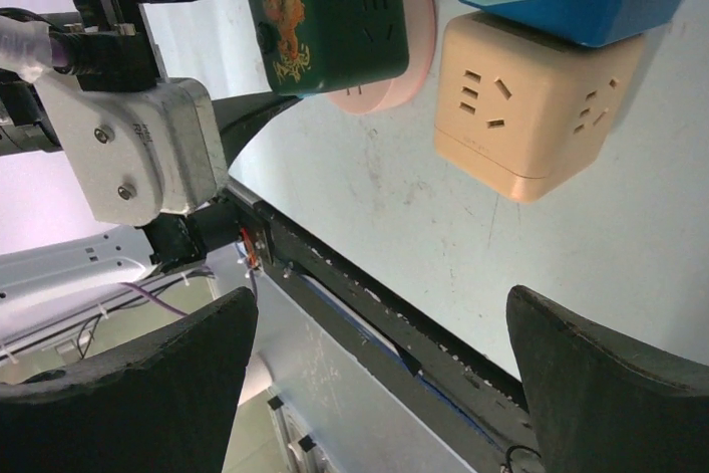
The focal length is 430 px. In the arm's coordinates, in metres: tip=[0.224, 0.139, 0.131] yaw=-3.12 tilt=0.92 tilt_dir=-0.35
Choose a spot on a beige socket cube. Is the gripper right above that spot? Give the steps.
Beige socket cube: at (533, 89)
Going straight down, the gripper lands at: (577, 186)
Offset right in the picture ≈ 0.006 m (measured parallel to the ground, though from here the point appears left of the landing spot)
Offset up in the picture ≈ 0.059 m
Picture right, in the arm's axes = (cos(yaw), sin(yaw)) = (cos(-3.12), sin(-3.12)) = (-1.000, -0.022)
Picture up, in the arm's axes = (-sin(yaw), cos(yaw)) = (0.022, -1.000)
Move = offset right * picture right + offset up * picture up = 0.006 * (-1.000, -0.022) + 0.059 * (0.022, -1.000) = (-0.005, -0.059) m
Goal = tip + move = (0.224, 0.139) + (-0.005, -0.059) = (0.219, 0.080) m
Distance to move = sqrt((-0.005)^2 + (-0.059)^2) = 0.059 m
Lined up (within 0.02 m)? 0.059 >= 0.02, so no
